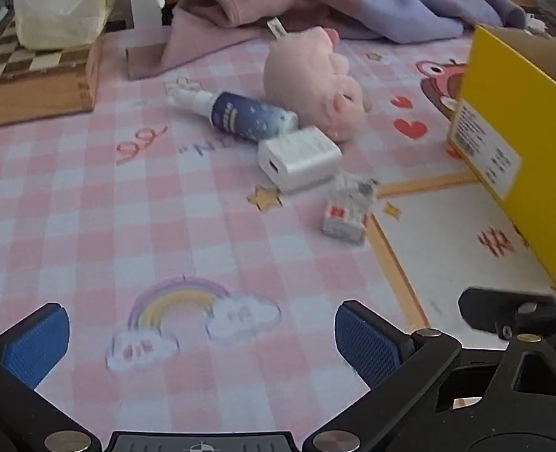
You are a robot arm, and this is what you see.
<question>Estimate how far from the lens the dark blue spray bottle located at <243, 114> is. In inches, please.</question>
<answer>roughly 14.5 in</answer>
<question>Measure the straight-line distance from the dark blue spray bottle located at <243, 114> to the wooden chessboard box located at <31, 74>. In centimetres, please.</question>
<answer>roughly 20.7 cm</answer>
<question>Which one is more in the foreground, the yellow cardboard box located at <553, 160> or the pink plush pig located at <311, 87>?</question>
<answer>the yellow cardboard box</answer>
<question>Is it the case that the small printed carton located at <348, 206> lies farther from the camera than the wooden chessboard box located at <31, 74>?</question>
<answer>no</answer>
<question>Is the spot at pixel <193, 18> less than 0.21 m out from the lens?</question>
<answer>no</answer>
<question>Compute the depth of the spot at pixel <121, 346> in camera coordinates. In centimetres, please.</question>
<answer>roughly 24.5 cm</answer>
